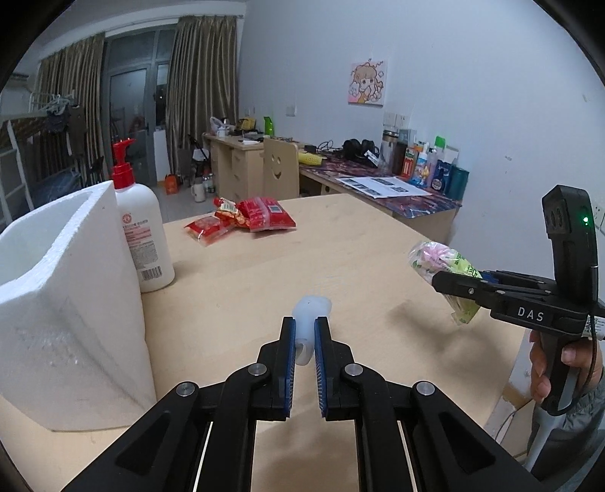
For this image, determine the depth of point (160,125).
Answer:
2684 mm
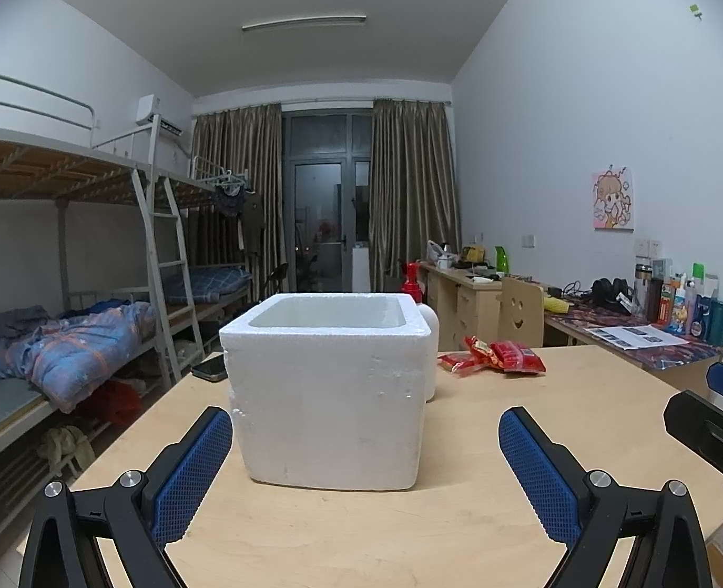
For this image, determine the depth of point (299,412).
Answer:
253 mm
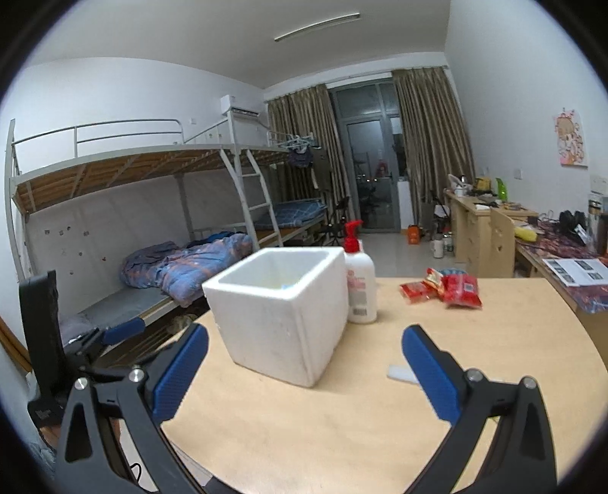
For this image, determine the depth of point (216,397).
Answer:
303 mm
